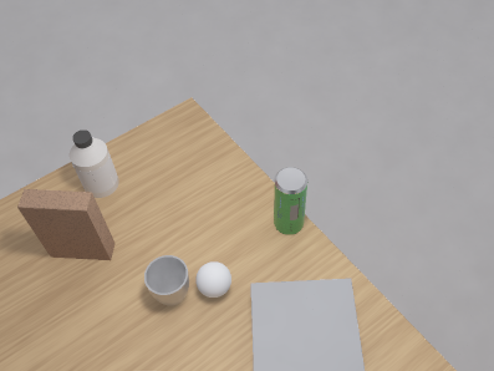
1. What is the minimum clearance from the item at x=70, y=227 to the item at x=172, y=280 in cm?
8.9 centimetres
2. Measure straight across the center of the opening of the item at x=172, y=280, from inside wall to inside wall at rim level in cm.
6.2 centimetres
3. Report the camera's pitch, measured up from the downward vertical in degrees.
35 degrees
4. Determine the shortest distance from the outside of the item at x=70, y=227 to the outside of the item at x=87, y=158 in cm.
9.2 centimetres
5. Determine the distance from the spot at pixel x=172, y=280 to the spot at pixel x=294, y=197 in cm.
24.6 centimetres
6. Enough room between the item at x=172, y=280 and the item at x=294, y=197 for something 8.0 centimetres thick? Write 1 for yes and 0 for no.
1
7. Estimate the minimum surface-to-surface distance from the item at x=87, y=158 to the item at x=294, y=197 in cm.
29.8 centimetres
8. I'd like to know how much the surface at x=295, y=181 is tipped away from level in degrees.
1 degree
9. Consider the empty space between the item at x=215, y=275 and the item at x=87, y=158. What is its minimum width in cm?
24.5 centimetres
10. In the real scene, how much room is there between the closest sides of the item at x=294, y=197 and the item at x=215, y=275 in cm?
11.9 centimetres
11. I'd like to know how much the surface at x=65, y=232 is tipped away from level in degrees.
90 degrees
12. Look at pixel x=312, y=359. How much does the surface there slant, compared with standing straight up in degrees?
90 degrees
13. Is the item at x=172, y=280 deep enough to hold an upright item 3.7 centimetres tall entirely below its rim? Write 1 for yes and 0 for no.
1
